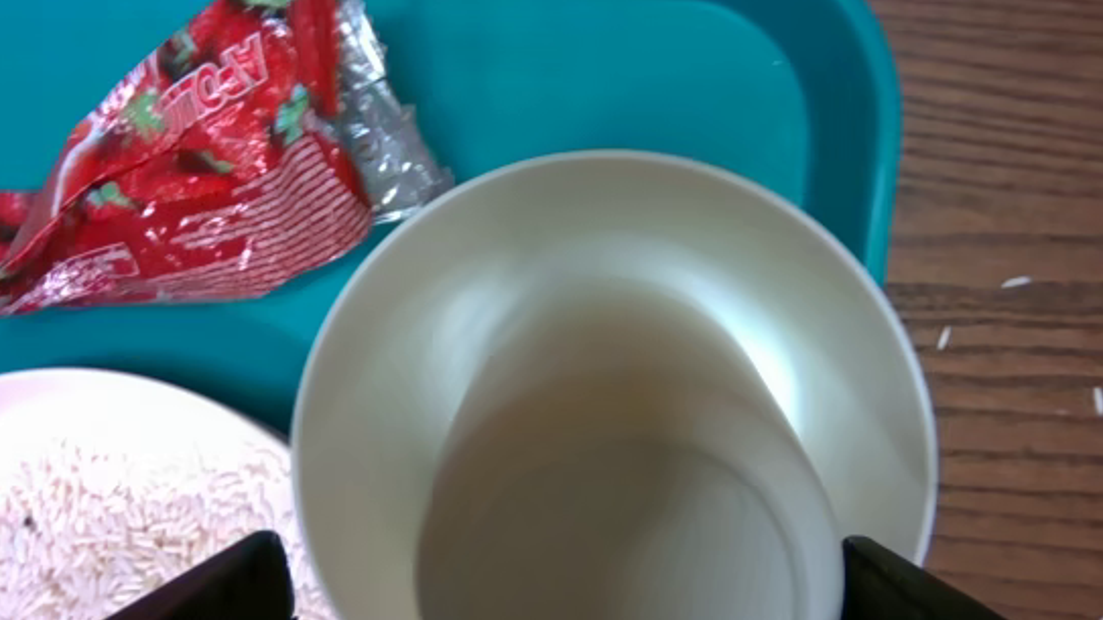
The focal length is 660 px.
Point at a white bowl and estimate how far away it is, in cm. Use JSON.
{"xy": [614, 411], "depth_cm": 8.4}
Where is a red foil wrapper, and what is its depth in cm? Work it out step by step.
Pixel: (200, 200)
Edges: (98, 110), (252, 295)
Size in pixels = √((252 - 98)² + (295 - 110)²) = 241 px
Actual size ≈ 5.1 cm
Depth = focal length × actual size / size in pixels = 660 × 5.1 / 241 = 14.0 cm
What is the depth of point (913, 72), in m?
0.158
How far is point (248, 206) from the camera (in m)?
0.141
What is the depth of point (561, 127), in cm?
16.4
